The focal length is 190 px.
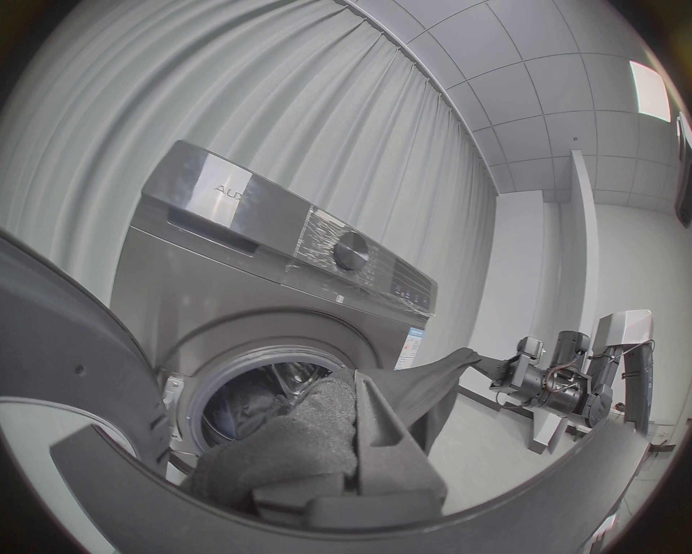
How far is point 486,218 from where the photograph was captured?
1.974 metres

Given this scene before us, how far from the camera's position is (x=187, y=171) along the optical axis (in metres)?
0.164

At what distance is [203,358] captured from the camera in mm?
206

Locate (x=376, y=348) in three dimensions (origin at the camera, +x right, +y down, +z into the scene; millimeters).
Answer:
(63, 144, 355)

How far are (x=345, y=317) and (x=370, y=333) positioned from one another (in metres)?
0.070

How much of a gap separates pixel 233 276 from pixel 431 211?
1391 millimetres

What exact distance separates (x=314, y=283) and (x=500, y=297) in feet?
8.530

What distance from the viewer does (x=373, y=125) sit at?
930mm

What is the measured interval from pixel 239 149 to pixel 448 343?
217.6 cm

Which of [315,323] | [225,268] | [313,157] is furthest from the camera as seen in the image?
[313,157]

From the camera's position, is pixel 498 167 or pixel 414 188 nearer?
pixel 414 188

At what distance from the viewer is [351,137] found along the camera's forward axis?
85.9cm

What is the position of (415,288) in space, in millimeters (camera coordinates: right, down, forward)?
(154, 27, 392)

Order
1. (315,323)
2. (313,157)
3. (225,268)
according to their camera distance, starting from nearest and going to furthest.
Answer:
(225,268) → (315,323) → (313,157)

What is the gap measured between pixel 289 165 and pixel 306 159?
9.7 centimetres

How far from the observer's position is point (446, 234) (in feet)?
4.612

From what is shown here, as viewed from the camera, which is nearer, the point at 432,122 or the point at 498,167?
the point at 432,122

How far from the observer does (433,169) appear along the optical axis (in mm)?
1255

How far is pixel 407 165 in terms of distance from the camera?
109.4 centimetres

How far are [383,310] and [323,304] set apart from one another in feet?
0.417

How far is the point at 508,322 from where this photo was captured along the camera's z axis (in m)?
1.756

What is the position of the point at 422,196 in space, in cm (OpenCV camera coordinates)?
(55.5, -56.3, 119.8)
